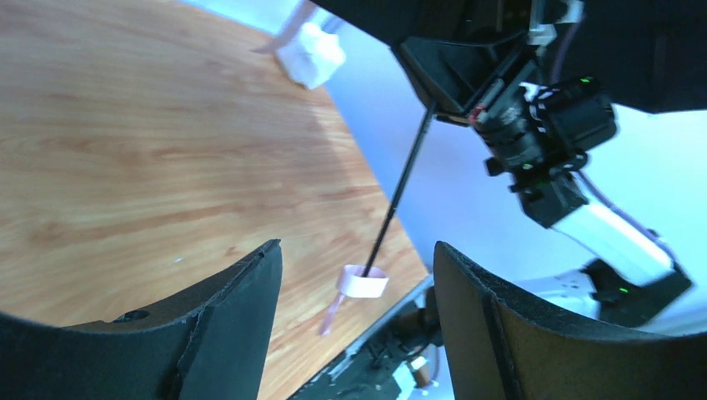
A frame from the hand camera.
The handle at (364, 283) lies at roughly 36 centimetres from the camera.
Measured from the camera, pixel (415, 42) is 30 centimetres away.
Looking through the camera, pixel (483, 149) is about 84 centimetres away.
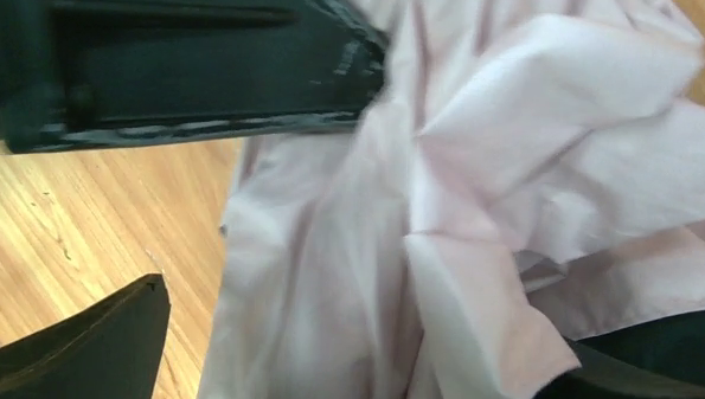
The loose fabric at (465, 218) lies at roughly 10 centimetres from the camera.
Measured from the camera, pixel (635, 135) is 11 centimetres away.
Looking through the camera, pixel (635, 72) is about 11 centimetres away.
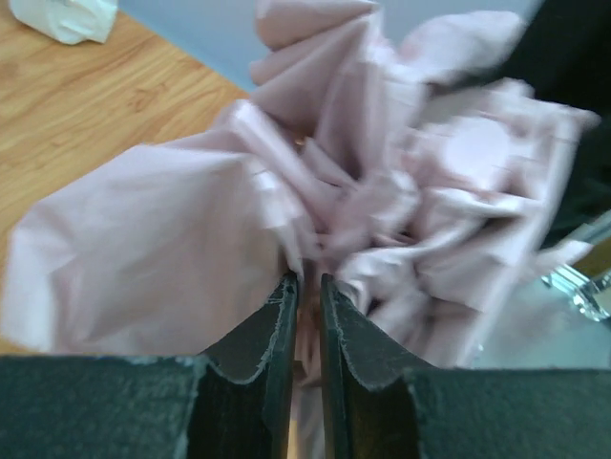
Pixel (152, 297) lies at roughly 16 centimetres from the camera.
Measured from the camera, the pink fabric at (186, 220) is 15 centimetres away.
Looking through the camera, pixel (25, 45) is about 56 centimetres away.
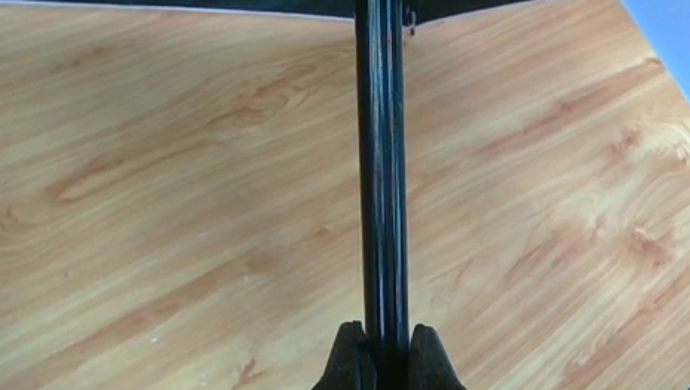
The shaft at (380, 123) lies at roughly 11 centimetres from the camera.
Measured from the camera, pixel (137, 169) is 43 centimetres away.
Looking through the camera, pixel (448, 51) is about 55 centimetres away.
